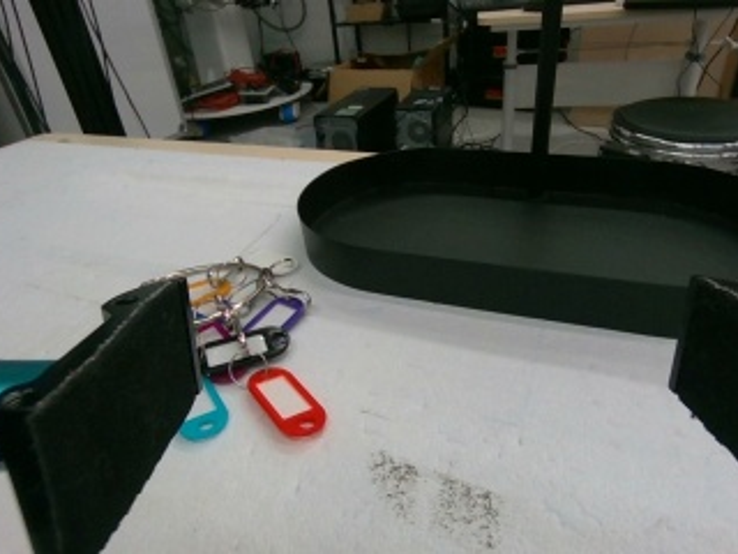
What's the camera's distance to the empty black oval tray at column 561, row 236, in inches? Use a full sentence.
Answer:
The estimated depth of the empty black oval tray at column 561, row 236 from the camera is 12.6 inches.
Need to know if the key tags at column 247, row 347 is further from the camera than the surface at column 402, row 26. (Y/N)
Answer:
N.
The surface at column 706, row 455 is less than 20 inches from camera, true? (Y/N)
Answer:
Y.
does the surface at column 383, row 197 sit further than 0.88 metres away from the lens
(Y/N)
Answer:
N.
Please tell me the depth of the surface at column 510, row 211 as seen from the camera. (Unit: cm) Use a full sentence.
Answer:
The estimated depth of the surface at column 510, row 211 from the camera is 35.7 centimetres.
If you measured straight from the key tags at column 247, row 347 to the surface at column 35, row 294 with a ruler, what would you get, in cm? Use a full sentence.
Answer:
A string stretched from the key tags at column 247, row 347 to the surface at column 35, row 294 would measure 17.5 centimetres.
